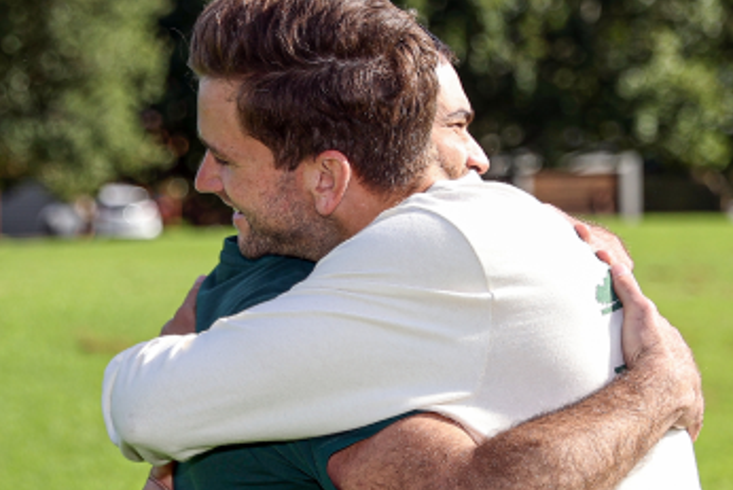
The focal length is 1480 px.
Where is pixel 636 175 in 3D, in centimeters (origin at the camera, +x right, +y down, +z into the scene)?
(984, -253, 5465)

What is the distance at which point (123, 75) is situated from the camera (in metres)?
23.9

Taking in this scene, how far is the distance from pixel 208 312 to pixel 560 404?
0.58m

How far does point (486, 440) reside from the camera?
6.04 ft

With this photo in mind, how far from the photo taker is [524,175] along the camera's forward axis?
1323 inches

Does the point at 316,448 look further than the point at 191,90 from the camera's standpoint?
No

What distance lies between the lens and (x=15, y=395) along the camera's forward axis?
12.1 m

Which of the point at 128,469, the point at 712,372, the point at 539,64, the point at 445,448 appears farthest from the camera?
the point at 539,64

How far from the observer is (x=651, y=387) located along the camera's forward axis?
2035 mm

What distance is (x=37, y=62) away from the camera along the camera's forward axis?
22.8 m

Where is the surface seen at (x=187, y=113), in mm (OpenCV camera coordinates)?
(-3349, -2449, 27855)

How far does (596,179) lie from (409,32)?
51566 millimetres

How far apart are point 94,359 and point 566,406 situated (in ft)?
38.3

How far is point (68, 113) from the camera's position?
76.2ft

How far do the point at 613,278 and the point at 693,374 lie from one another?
18 centimetres

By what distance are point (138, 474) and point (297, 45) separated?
9026 mm

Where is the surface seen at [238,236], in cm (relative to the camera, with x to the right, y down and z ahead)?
(-20, -1, 228)

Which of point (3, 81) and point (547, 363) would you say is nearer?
point (547, 363)

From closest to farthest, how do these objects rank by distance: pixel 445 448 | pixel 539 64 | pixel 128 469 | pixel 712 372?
pixel 445 448 → pixel 128 469 → pixel 712 372 → pixel 539 64

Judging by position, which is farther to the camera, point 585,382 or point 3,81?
point 3,81

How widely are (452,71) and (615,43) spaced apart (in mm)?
27527

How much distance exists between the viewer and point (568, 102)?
28.6 m

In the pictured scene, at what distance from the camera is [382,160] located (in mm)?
2021
